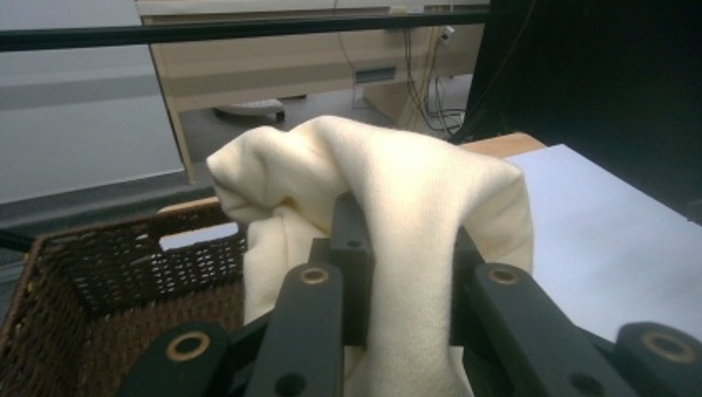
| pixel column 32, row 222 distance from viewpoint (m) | 1.295 |
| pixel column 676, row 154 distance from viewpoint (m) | 1.012 |
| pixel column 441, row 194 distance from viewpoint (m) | 0.087 |
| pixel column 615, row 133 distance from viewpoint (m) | 1.160 |
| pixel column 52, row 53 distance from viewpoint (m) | 1.075 |
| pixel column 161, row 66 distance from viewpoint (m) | 1.257 |
